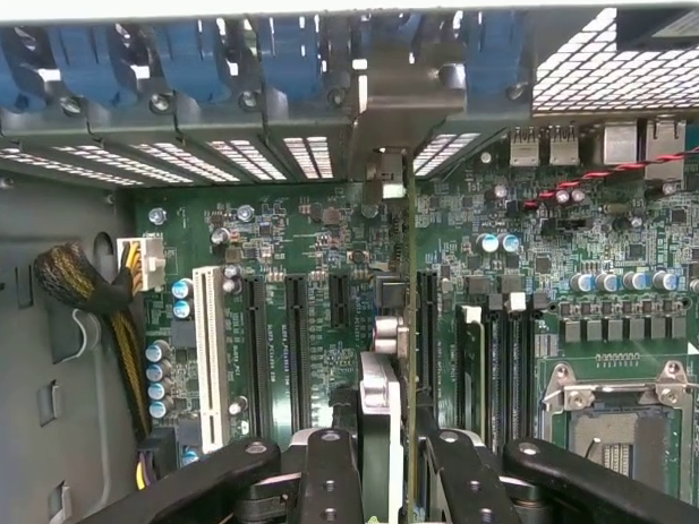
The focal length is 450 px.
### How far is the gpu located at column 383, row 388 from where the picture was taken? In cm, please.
12.9

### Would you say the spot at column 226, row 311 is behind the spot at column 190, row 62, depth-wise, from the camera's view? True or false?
True.

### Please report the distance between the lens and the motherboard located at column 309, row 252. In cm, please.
21.3

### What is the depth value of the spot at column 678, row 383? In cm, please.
21.7

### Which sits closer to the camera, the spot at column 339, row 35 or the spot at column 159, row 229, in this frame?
spot at column 339, row 35

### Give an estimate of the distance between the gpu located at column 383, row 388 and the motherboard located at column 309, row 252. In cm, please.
9.9

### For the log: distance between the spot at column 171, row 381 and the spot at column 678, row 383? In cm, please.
25.0

